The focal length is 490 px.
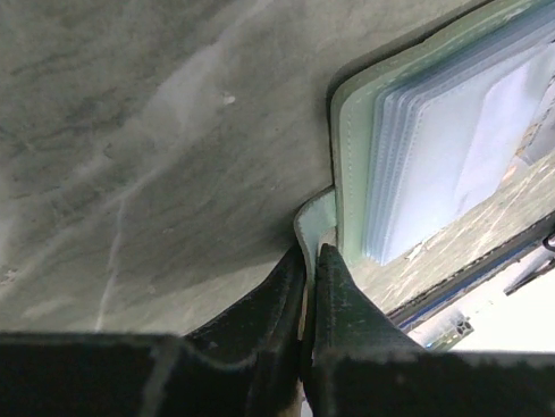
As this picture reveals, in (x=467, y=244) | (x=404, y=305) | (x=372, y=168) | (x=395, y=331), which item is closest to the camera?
(x=395, y=331)

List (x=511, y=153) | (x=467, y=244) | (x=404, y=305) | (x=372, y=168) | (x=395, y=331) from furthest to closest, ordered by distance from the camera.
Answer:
(x=404, y=305)
(x=467, y=244)
(x=511, y=153)
(x=372, y=168)
(x=395, y=331)

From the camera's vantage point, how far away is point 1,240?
0.268ft

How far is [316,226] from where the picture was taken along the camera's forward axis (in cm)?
13.2

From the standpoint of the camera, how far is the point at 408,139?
9.9 centimetres

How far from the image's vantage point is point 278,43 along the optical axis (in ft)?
0.254

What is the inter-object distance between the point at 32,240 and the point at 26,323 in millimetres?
28

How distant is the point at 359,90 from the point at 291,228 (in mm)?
54

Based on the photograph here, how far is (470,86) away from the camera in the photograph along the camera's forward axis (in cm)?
9.5

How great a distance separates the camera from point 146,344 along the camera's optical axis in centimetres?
3.6

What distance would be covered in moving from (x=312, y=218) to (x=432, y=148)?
3.8cm

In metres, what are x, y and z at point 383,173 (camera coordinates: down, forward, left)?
(-0.008, 0.113, -0.025)

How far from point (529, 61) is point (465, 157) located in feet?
0.097

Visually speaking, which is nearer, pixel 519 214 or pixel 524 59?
pixel 524 59

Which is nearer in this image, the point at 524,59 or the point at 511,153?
the point at 524,59

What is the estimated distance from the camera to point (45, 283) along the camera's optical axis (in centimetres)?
9.7

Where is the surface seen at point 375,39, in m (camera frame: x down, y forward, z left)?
(-0.031, 0.088, -0.018)

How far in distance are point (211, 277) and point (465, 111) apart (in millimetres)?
77

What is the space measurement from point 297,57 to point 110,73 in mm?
31

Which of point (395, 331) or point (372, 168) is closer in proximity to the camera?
point (395, 331)

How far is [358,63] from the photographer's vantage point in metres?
0.091

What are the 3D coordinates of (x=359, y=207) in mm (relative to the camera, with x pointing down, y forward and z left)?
(0, 129, -22)

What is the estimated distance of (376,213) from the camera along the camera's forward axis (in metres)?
0.129
